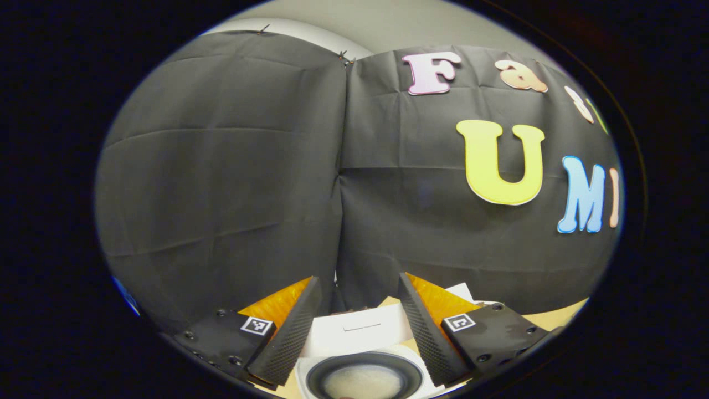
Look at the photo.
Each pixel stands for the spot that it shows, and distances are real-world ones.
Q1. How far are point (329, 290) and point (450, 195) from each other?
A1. Around 743 mm, point to point.

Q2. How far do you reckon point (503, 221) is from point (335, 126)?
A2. The distance is about 806 mm.

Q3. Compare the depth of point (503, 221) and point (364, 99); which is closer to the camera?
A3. Point (503, 221) is closest.

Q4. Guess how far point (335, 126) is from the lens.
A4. Estimated at 743 mm.

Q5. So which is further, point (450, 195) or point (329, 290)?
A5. My answer is point (329, 290).

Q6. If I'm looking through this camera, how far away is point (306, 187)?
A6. Roughly 666 mm from the viewpoint.

